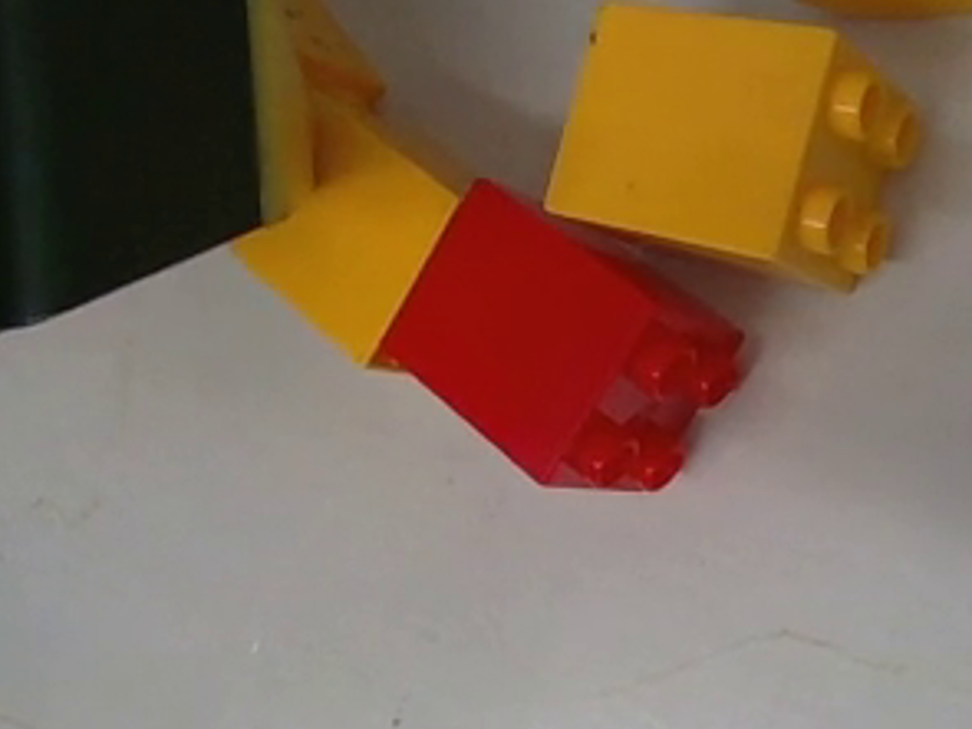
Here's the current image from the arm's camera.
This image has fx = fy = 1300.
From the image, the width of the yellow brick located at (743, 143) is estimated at 3.1cm.
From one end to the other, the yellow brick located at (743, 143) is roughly 4.8cm.
